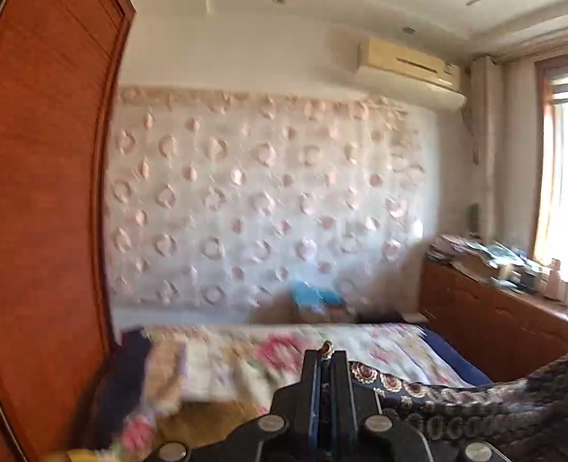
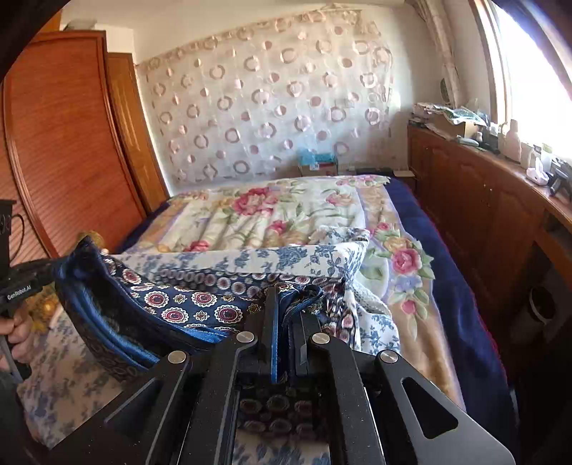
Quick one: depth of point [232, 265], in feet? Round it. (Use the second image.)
1ft

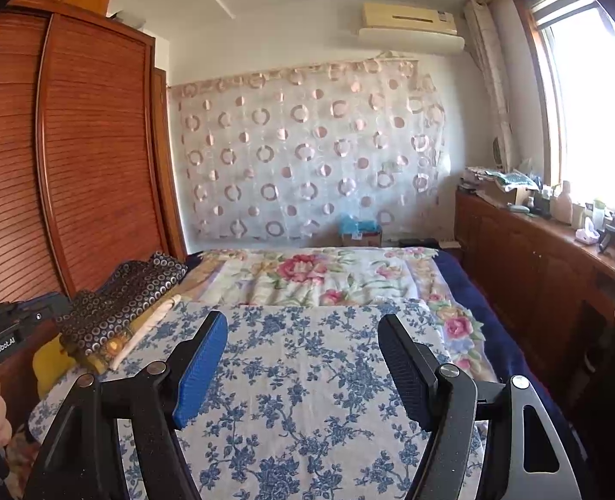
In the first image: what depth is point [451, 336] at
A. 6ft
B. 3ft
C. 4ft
A

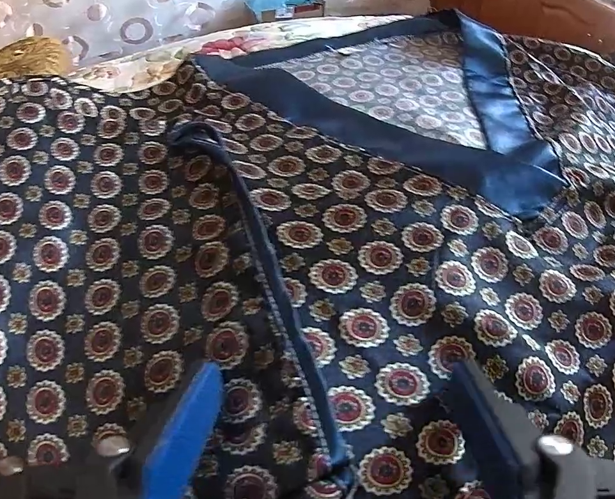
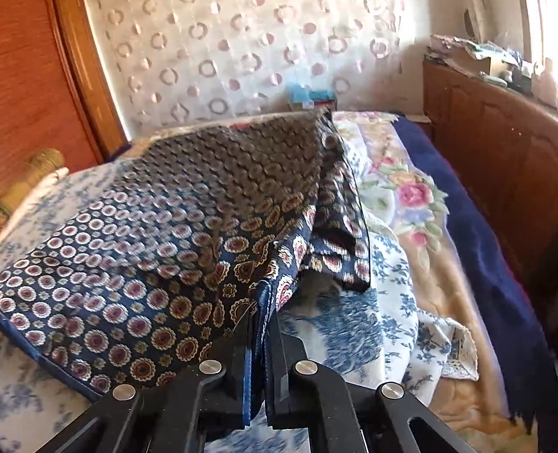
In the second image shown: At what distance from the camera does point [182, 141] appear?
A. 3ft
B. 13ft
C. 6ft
C

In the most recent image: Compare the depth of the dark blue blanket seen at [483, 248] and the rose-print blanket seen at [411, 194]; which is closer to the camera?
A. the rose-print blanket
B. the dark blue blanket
B

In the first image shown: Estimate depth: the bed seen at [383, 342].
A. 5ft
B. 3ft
A

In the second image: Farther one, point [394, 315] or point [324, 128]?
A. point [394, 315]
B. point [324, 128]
B

